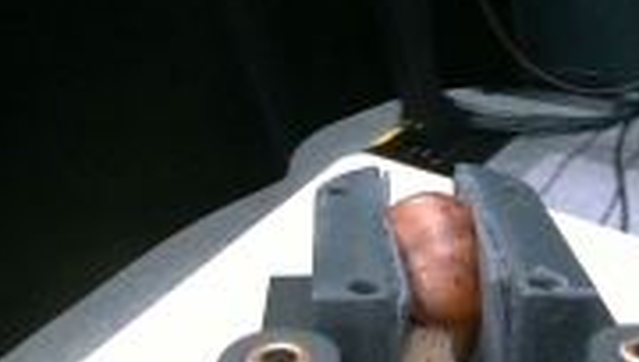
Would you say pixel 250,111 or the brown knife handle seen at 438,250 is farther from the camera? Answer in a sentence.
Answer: For pixel 250,111 versus the brown knife handle seen at 438,250, the deeper object is pixel 250,111.
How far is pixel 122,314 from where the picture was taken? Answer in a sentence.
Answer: Pixel 122,314 lies at roughly 1.67 m from the camera.
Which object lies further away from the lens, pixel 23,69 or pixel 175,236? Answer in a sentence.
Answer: Of pixel 23,69 and pixel 175,236, the one with the larger depth is pixel 175,236.
